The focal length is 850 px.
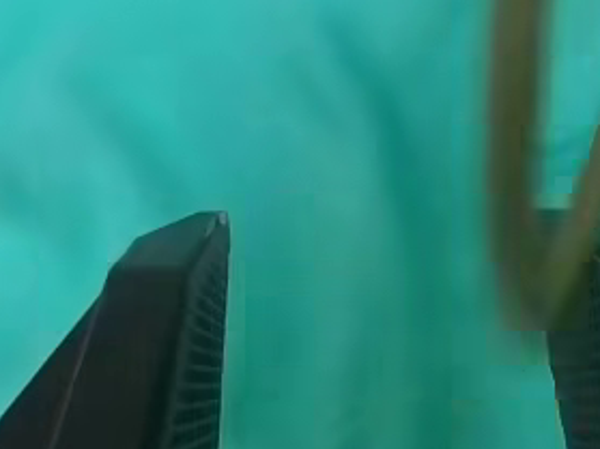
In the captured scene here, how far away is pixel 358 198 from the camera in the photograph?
0.624 feet

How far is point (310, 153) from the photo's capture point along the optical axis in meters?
0.199

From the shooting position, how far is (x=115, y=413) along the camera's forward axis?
0.219 feet

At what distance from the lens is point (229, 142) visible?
0.209 m

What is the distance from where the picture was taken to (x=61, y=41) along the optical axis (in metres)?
0.241

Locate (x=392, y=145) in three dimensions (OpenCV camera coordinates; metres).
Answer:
(0.021, -0.019, 0.195)

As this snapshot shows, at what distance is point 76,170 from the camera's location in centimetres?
20.8

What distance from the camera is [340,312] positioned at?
0.605ft

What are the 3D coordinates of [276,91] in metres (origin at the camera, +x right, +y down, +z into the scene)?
(-0.006, -0.033, 0.208)

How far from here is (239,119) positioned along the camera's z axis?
210 mm

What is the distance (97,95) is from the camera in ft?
0.736

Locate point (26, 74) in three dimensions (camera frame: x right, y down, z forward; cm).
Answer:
(-7.7, -4.3, 23.8)
